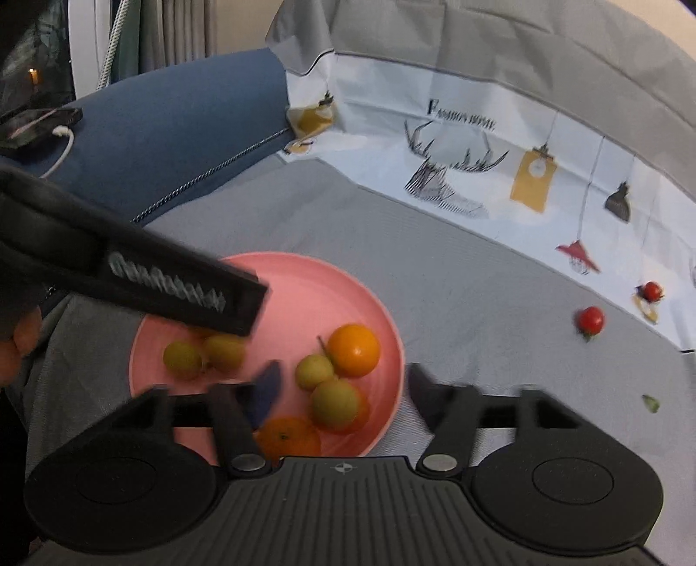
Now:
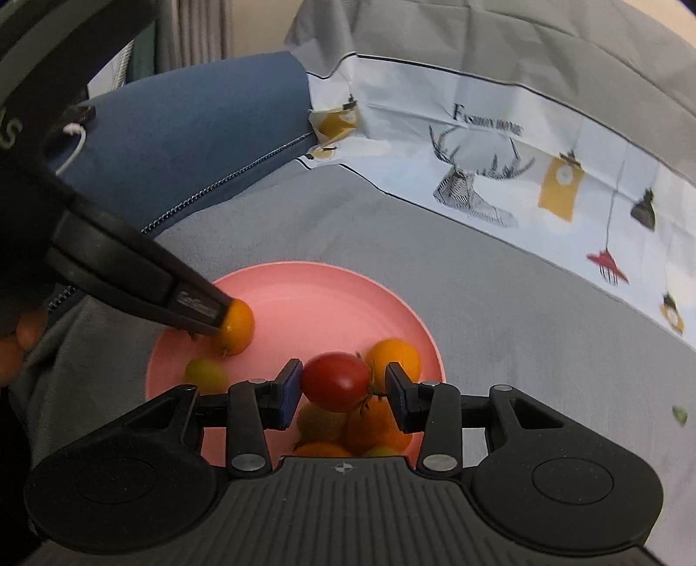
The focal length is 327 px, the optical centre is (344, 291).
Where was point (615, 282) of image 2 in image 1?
[586, 272]
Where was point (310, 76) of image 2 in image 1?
[288, 74]
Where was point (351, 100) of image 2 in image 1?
[328, 97]
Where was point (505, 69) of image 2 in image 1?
[480, 65]
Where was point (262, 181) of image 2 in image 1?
[240, 176]
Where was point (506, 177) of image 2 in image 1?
[479, 170]
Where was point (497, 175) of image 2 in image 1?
[469, 168]
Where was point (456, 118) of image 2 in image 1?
[430, 113]
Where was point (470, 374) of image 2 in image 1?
[435, 357]
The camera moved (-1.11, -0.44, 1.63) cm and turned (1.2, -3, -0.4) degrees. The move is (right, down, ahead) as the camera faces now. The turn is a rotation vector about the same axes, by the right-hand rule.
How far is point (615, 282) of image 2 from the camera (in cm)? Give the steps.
In image 1: (586, 272)
Lens distortion: too large to triangulate
Estimated depth ≈ 32.6 cm
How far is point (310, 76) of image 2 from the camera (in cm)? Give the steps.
In image 1: (288, 74)
Lens distortion: too large to triangulate
Estimated depth ≈ 43.2 cm
